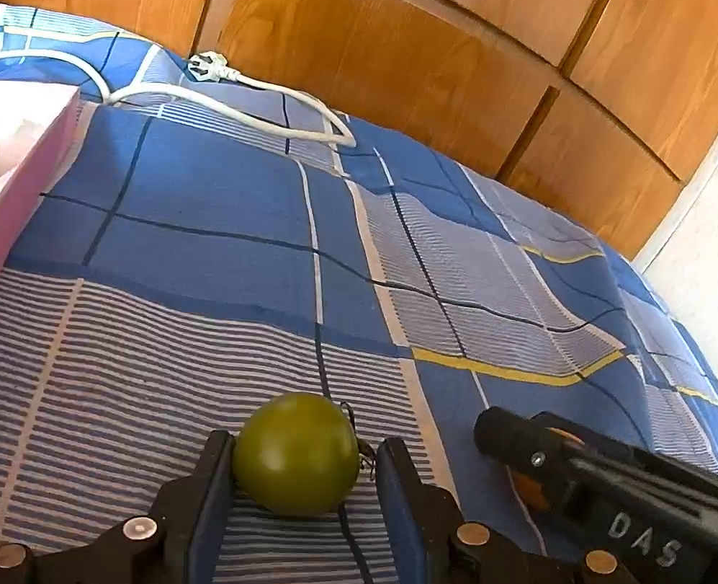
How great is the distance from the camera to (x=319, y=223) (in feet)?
0.78

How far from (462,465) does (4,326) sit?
16.6 centimetres

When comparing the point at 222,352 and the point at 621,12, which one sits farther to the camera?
the point at 621,12

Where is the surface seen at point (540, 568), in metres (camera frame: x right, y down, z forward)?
(0.036, 0.051, 0.067)

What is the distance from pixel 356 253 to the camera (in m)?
0.23

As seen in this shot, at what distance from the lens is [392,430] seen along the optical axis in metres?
0.15

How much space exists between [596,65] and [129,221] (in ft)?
1.83

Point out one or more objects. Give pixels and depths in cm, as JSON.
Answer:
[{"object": "round green tomato", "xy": [297, 453], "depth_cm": 9.9}, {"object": "blue checked bedsheet", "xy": [193, 288], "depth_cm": 16.1}]

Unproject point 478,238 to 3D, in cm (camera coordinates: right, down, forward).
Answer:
(9.4, -4.3, 33.8)

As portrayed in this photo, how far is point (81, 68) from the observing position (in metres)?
0.28

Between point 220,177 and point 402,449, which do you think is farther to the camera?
point 220,177

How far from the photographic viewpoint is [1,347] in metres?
0.10

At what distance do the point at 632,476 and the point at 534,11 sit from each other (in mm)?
489

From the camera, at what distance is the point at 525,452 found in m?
0.14

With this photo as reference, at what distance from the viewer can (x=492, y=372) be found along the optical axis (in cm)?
21.1

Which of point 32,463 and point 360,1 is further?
point 360,1

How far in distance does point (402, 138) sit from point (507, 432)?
35.1 cm

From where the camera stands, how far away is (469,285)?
270 millimetres
